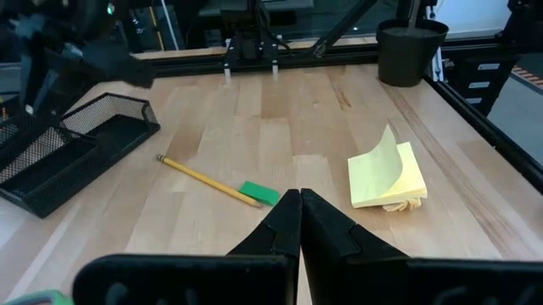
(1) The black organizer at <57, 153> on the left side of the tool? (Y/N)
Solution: Y
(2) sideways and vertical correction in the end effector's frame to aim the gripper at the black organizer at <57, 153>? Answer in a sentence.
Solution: Aligning the claw with the black organizer at <57, 153> in the gripper's own frame takes 31.7 centimetres left and 7.4 centimetres down.
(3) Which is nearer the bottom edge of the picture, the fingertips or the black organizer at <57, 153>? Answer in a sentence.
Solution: The fingertips are nearer the bottom of the picture than the black organizer at <57, 153>.
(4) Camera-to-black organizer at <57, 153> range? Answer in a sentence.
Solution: The image puts the black organizer at <57, 153> at a depth of 38.4 centimetres.
